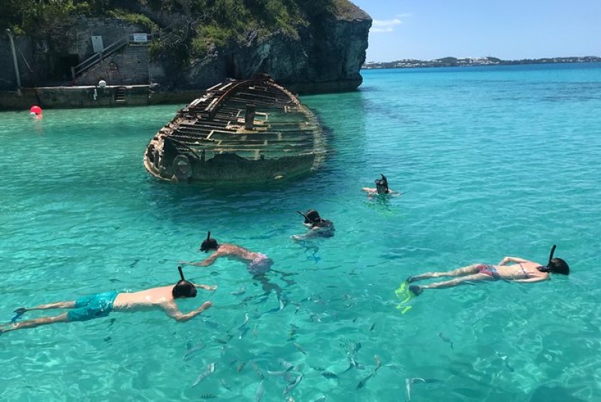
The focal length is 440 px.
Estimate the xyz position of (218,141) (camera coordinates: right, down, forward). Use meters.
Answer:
(-2.95, -2.13, 15.91)

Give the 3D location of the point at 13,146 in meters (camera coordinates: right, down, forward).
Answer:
(-15.67, -2.95, 24.22)

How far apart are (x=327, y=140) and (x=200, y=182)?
1076cm

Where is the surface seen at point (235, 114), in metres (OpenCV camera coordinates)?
(-3.06, -4.06, 20.89)

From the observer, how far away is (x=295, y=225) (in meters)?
11.7

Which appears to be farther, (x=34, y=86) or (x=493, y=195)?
(x=34, y=86)

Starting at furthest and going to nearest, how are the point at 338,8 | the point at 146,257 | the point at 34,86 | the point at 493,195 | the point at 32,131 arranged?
the point at 338,8 > the point at 34,86 > the point at 32,131 > the point at 493,195 > the point at 146,257

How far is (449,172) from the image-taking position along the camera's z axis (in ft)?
55.7

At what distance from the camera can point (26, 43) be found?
4294 cm

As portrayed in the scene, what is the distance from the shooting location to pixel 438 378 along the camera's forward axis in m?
6.12

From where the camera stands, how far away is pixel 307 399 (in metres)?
5.80

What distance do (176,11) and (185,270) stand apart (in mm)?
47569

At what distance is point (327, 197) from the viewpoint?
14125 mm

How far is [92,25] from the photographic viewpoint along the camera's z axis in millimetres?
45406

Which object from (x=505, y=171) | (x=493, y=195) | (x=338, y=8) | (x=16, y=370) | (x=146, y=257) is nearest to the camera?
(x=16, y=370)

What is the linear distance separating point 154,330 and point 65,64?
4887 centimetres

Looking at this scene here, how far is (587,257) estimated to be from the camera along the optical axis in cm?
953

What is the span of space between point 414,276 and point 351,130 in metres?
21.4

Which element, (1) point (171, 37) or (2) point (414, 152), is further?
(1) point (171, 37)

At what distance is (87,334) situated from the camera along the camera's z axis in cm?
723

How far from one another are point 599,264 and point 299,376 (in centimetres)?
700

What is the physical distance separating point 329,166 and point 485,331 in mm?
11975
